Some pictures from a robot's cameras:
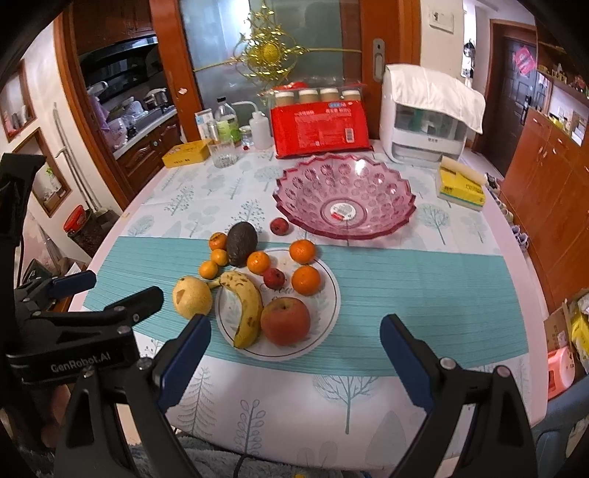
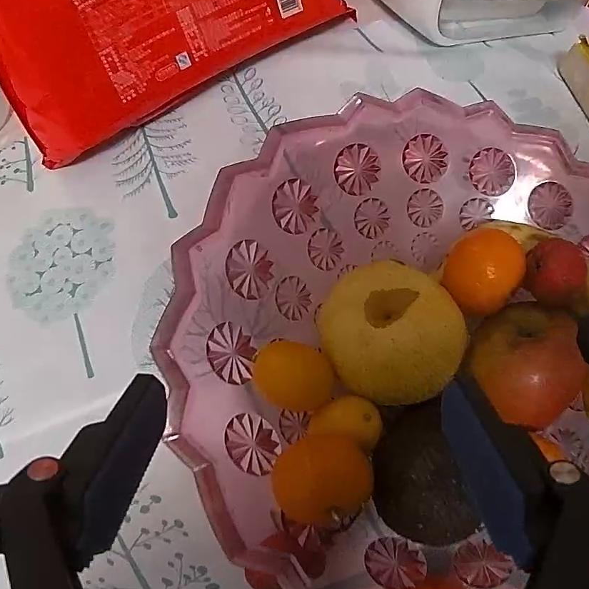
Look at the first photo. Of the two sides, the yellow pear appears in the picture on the left.
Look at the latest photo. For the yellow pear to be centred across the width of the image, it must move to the left.
